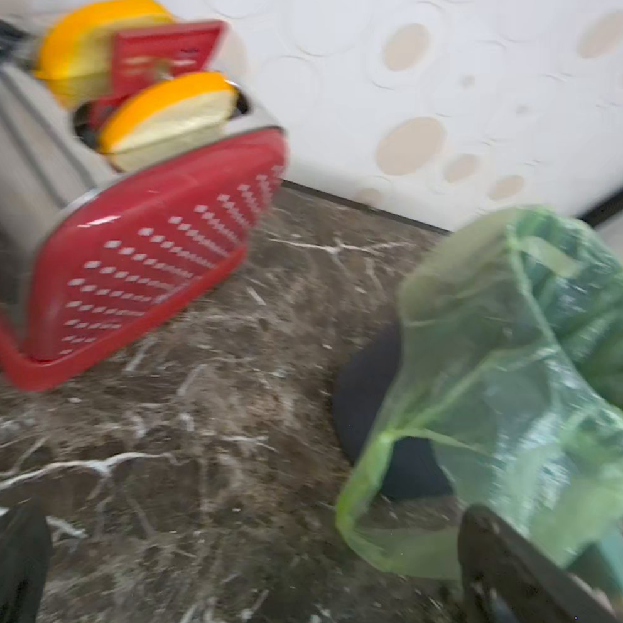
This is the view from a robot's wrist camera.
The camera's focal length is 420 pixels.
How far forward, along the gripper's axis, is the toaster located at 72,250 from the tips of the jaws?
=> 16 cm
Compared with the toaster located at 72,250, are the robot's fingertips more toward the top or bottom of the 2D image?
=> bottom
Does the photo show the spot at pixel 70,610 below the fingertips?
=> yes
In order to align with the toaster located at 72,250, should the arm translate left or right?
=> left
